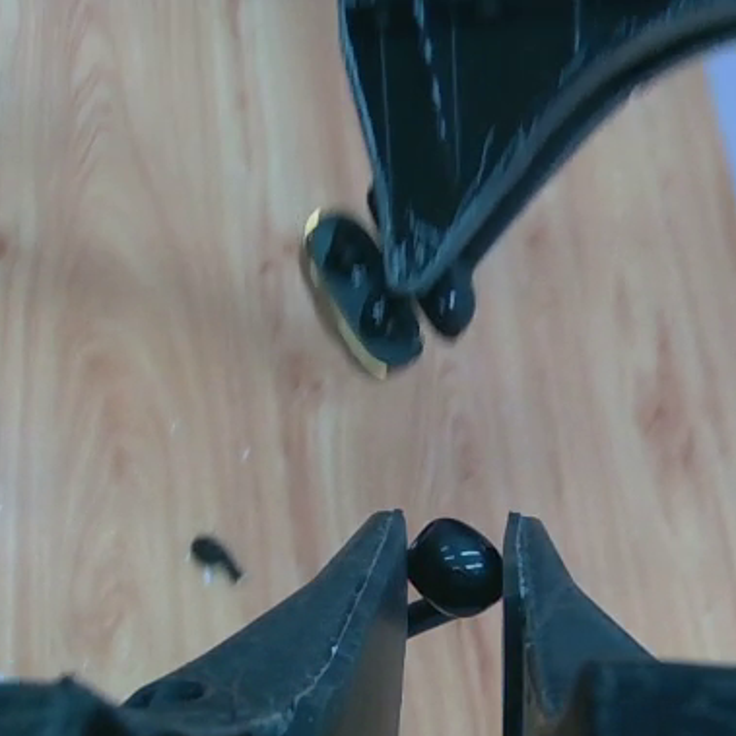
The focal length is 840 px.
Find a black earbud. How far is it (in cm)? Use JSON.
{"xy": [453, 560], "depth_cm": 13.6}
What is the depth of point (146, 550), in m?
0.413
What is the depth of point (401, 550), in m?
0.125
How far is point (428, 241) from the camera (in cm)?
23.7
